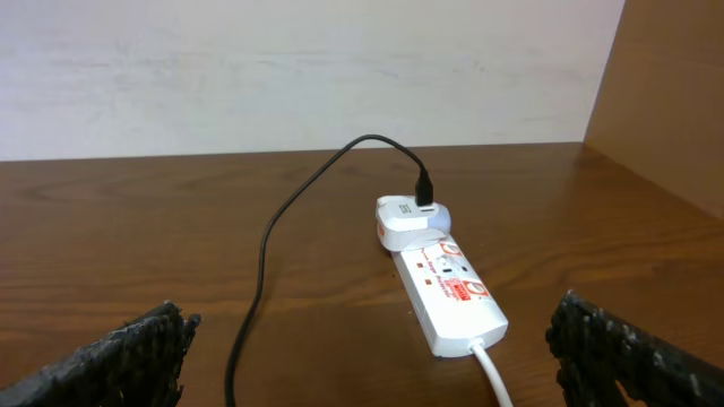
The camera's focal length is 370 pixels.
For point (448, 128) and point (515, 297), which is farther from the camera?
Answer:
point (448, 128)
Which is at a greater distance from the camera, point (500, 32) or point (195, 292)?
Answer:
point (500, 32)
Work out how far point (179, 336) is from the camera's viewpoint. I need it in centimeters. Round it.
Answer:
9 cm
What is the true 3D distance from point (515, 297) to point (251, 80) in centimeters? Round it.
Answer:
46 cm
What is the Euclidean distance between point (195, 292) and point (448, 128) in centimeters? Round it.
Answer:
48 cm
What's the range from the camera to point (251, 80) in centimeters? Round it.
Answer:
55 cm
Could you work out the distance between point (412, 184) and point (500, 32) in centimeters? Round it.
Answer:
29 cm
